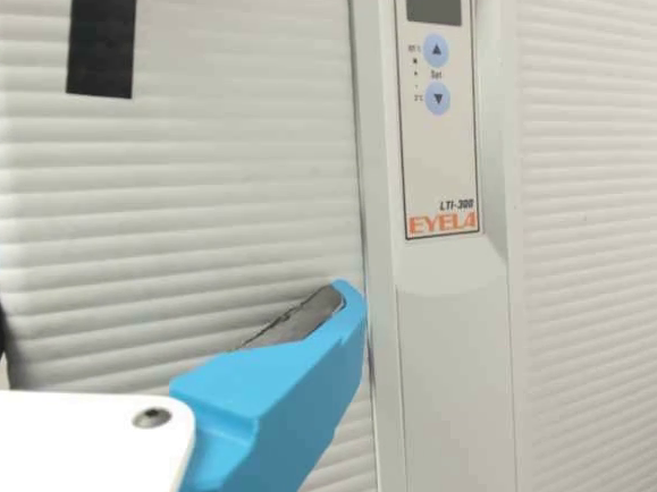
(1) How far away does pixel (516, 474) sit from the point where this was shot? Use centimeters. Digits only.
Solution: 18.3
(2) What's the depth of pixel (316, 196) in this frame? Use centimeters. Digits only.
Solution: 15.0
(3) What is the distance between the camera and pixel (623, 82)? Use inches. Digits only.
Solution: 7.8
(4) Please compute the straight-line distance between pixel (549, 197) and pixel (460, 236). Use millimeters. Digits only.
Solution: 41
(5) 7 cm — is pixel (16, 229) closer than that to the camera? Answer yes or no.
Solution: no
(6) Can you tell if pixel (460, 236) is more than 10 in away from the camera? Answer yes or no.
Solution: no
